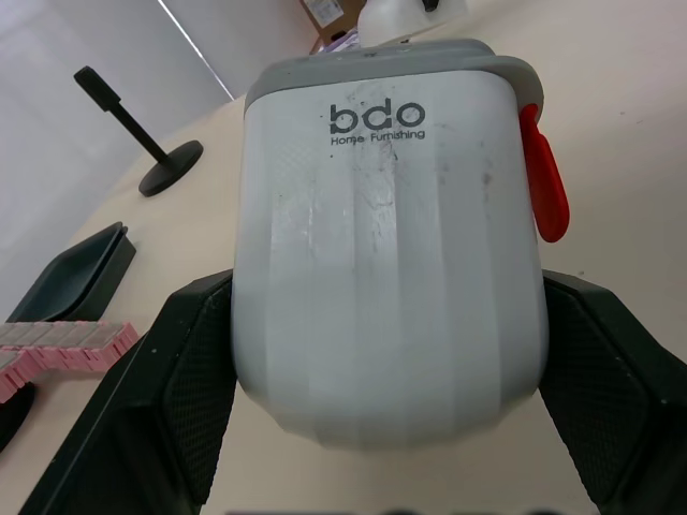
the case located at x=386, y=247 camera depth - 0.074 meters
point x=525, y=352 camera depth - 0.071 meters
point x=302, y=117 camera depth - 0.089 meters
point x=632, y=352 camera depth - 0.062 meters
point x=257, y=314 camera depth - 0.077 meters
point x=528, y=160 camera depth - 0.102 meters
